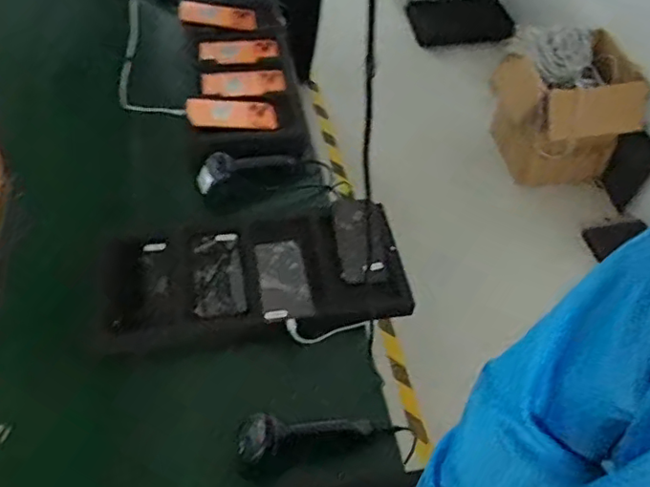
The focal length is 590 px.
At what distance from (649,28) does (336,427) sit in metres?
1.02

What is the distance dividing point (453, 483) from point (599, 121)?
4.371 feet

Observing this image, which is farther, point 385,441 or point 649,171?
point 649,171

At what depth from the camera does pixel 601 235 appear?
1.62 metres

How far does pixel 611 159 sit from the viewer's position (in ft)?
5.50

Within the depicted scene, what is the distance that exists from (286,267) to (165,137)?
0.34 meters

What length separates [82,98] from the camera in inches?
38.98

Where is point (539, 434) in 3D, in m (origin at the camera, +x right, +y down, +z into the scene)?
(0.151, 0.134, 0.416)

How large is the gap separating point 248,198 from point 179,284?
9.43 inches

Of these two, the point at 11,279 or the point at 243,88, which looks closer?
the point at 11,279

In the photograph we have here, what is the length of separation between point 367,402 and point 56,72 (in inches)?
28.65

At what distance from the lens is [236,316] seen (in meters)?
0.89

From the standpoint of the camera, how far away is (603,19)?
1.51 meters

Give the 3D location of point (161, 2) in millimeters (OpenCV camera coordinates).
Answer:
(-355, -522, 1284)

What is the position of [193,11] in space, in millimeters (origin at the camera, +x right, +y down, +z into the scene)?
(-296, -522, 1335)

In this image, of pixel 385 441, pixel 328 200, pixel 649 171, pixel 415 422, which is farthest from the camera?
pixel 649 171

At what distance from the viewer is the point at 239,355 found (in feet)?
2.85

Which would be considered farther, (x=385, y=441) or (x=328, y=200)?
(x=328, y=200)

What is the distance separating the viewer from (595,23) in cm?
152.8

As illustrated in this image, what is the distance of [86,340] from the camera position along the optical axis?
843mm

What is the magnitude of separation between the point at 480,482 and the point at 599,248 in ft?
4.50

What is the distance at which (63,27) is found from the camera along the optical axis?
949 mm

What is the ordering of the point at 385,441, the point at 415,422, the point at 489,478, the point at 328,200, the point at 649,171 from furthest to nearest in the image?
the point at 649,171
the point at 415,422
the point at 328,200
the point at 385,441
the point at 489,478
